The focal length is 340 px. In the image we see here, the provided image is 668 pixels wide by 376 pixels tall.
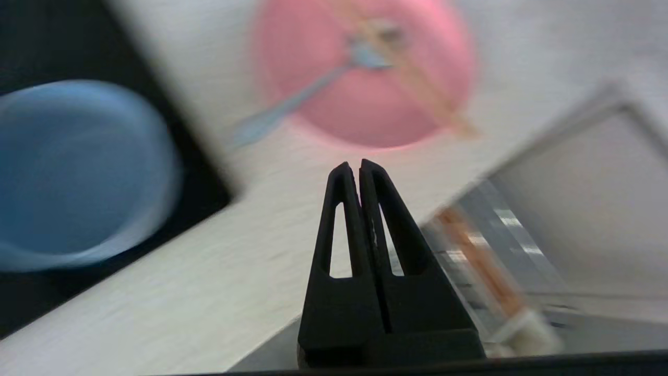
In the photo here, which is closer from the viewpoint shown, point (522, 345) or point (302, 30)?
point (302, 30)

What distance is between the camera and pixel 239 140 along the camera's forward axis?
29.2 centimetres

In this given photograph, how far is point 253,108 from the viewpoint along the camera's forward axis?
30.3 cm

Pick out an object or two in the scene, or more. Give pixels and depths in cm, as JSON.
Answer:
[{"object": "blue-grey bowl", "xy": [73, 172], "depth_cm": 25.4}]

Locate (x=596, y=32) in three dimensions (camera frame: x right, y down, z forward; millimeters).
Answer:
(312, -191, 402)

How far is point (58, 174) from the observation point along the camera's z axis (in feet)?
0.825

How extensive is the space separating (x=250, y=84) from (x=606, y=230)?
2.106ft

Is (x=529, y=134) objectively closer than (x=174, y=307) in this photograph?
No

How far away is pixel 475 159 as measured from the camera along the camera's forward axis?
323mm

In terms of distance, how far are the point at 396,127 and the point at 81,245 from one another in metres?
0.262

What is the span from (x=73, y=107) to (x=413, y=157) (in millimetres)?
279

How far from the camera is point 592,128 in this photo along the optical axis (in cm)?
51.6

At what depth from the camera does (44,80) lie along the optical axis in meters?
0.275

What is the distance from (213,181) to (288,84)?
0.107 metres

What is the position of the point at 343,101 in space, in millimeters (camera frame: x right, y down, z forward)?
(7, -82, 309)

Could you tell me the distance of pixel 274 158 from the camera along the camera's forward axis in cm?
29.2

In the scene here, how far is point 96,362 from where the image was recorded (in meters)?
0.230

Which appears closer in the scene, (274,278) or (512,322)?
(274,278)
